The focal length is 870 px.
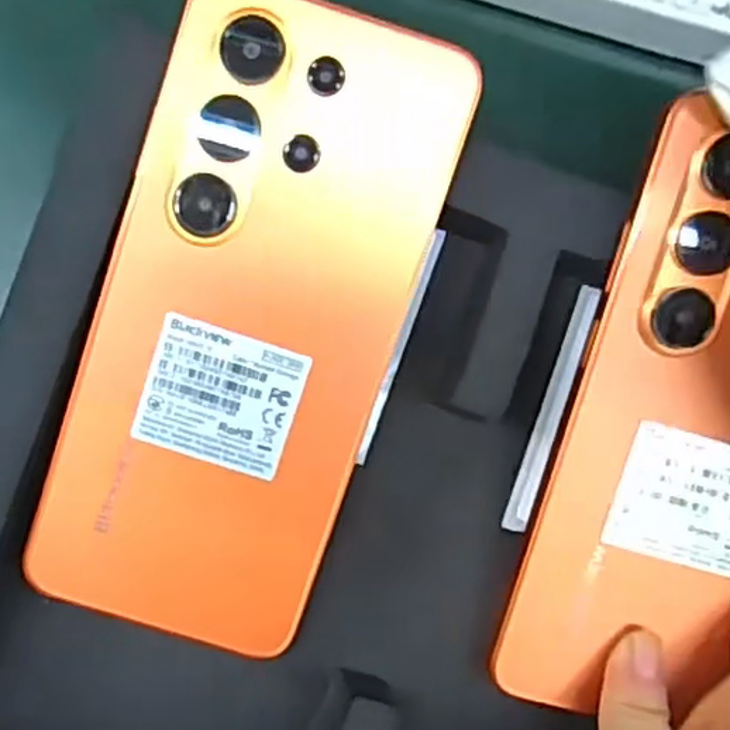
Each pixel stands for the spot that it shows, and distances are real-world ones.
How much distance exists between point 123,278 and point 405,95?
3.39 inches

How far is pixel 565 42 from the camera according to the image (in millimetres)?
266

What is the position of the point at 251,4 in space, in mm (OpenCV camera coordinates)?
(-29, -89, 215)

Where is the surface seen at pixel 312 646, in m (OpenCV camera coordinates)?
(-0.015, 0.079, 0.243)

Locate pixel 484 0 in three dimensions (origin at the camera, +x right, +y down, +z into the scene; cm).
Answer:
(3.4, -10.6, 26.0)

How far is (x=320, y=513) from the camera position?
23.3cm

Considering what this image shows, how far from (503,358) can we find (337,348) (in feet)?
0.150

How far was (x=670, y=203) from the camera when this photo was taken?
23.5 cm

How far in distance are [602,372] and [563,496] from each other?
3.5 cm

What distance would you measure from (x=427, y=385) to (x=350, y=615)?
0.070m

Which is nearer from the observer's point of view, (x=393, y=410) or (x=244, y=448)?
(x=244, y=448)

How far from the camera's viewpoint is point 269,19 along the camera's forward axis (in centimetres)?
21.6

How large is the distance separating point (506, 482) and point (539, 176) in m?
0.088

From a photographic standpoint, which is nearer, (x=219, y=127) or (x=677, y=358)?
(x=219, y=127)

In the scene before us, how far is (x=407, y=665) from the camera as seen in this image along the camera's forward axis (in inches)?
9.92

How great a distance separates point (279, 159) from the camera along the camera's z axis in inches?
8.76

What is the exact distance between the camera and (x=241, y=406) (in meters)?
0.229

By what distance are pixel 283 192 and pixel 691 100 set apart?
0.348 ft

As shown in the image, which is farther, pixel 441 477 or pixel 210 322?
pixel 441 477

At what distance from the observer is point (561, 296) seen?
10.44 inches

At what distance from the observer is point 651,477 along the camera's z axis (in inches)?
9.67
